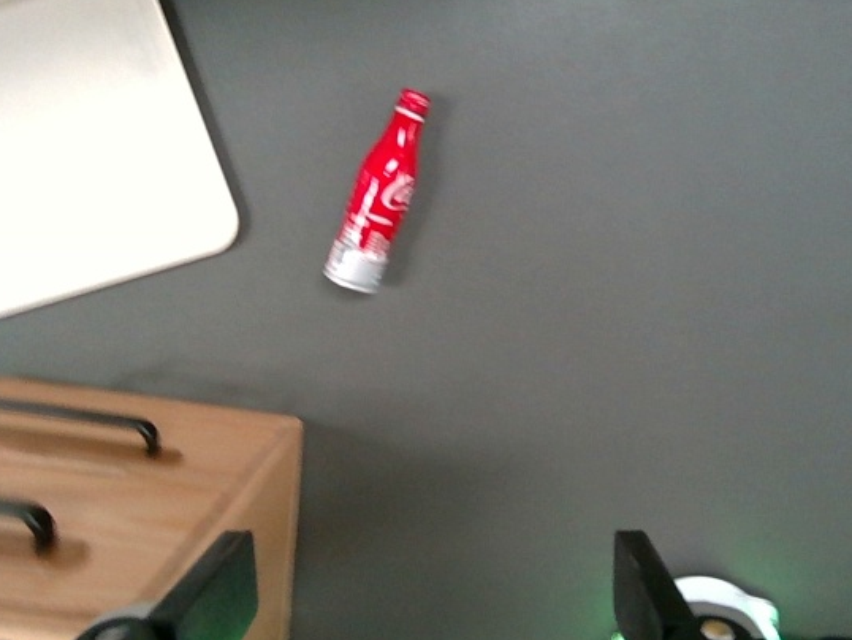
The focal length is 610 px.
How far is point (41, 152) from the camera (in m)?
0.587
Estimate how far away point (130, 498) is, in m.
0.470
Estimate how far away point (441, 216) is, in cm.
60.7
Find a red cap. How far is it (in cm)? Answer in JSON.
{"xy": [412, 102], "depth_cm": 54.3}
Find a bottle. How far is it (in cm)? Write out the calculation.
Location: (387, 178)
Edges: (347, 288), (418, 93)
Apparent span = sqrt((418 - 347)^2 + (288 - 93)^2) = 208 px
Real span: about 18.8 cm
Depth = focal length * real span / apparent span = 610 * 18.8 / 208 = 55.1 cm
